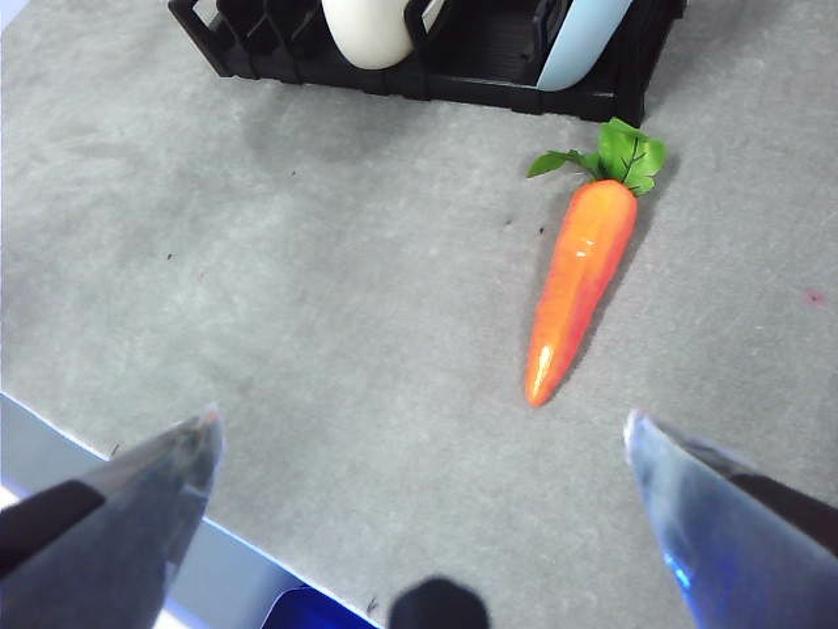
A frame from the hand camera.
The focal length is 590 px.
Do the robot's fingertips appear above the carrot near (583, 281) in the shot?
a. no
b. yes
a
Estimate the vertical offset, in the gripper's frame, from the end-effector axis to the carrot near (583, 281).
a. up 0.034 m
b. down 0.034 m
b
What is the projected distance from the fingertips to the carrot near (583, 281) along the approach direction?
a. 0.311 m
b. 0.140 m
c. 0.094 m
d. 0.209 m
d
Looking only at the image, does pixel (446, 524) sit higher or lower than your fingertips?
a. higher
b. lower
b
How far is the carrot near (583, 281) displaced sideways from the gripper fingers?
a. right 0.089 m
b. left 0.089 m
a
